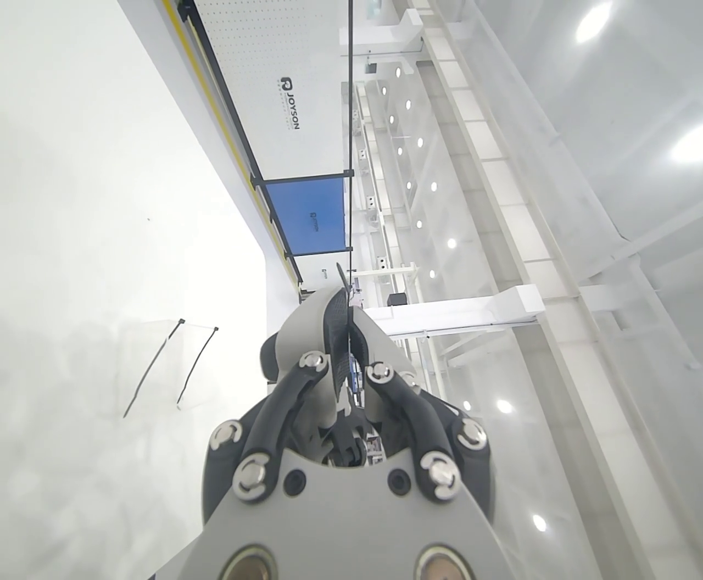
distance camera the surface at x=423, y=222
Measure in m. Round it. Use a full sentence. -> The z-distance from the camera to the surface at x=423, y=222 is 5.11 m.
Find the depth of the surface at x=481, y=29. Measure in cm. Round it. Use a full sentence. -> Along the camera's viewing axis, the surface at x=481, y=29 is 334 cm out.
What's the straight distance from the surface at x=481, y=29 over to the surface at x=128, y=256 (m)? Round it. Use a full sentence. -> The 3D distance between the surface at x=481, y=29 and the surface at x=128, y=256 comes to 5.36 m.
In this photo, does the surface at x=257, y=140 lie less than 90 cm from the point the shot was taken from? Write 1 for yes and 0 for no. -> 0
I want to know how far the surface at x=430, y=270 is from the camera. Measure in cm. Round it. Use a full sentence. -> The camera is separated from the surface at x=430, y=270 by 496 cm.
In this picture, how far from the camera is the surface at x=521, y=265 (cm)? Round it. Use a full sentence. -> The camera sees the surface at x=521, y=265 at a depth of 288 cm.
